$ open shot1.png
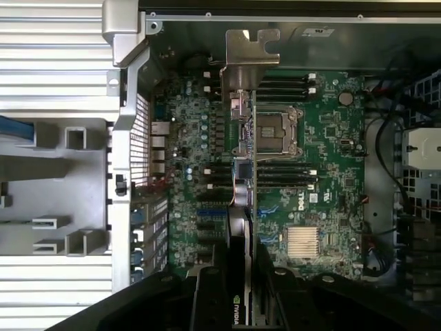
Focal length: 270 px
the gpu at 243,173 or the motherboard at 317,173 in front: gpu
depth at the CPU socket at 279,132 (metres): 0.390
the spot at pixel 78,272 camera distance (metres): 0.417
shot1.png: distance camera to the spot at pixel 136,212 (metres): 0.277
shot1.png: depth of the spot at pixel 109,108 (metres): 0.414
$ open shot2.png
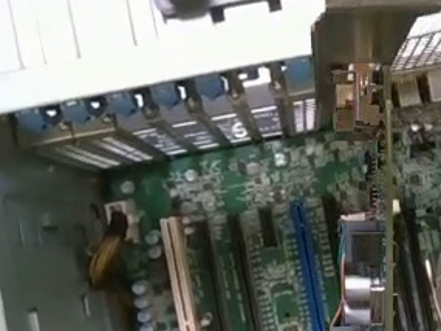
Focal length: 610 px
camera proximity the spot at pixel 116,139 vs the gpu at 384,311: gpu at 384,311
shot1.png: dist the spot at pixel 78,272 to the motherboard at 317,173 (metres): 0.392
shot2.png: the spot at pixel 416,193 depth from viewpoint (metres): 0.380
